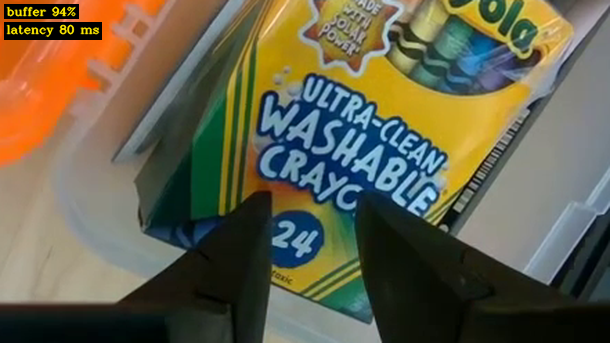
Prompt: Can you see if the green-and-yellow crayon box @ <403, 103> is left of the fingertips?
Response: no

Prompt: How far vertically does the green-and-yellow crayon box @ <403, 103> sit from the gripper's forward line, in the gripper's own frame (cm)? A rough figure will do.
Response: up by 3

